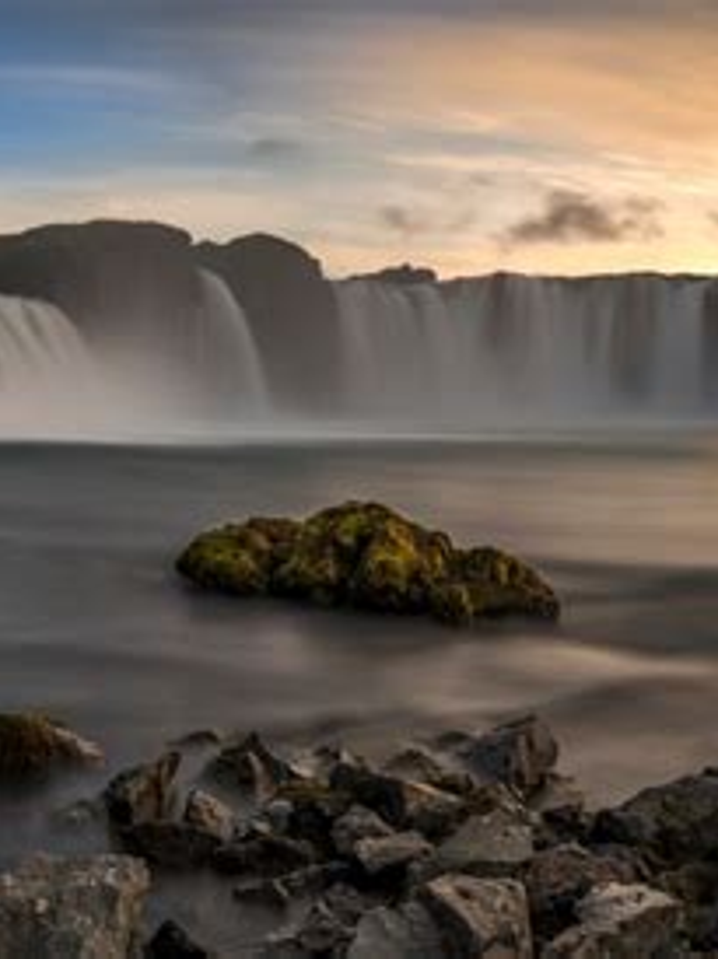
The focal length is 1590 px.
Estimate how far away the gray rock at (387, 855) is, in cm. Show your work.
Edge pixels: (357, 862), (430, 843)
Physical size: about 35.4 cm
Size in the image = sqrt((430 - 357)^2 + (862 - 843)^2) = 75 px
Depth = focal length * physical size / size in the image = 1590 * 35.4 / 75 = 750.5 cm
